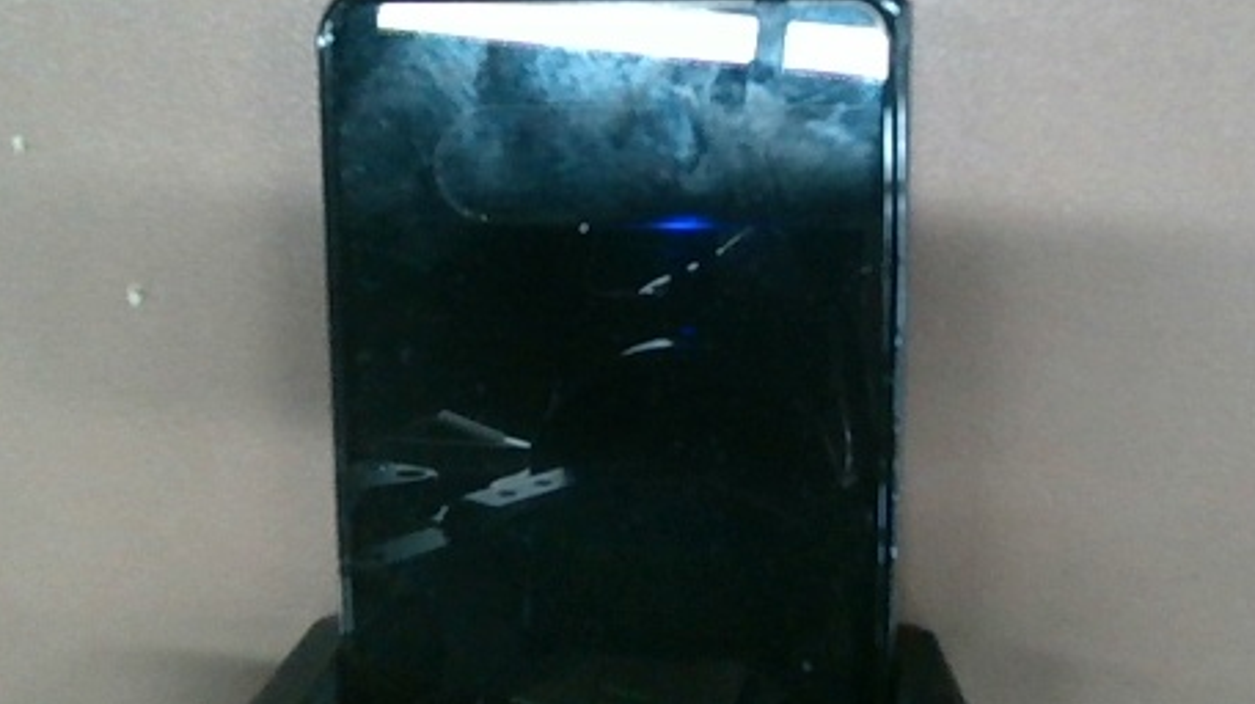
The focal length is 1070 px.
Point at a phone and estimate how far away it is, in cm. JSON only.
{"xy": [615, 202], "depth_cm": 12.5}
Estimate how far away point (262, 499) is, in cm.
14.0
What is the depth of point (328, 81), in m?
0.124
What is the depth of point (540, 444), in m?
0.129
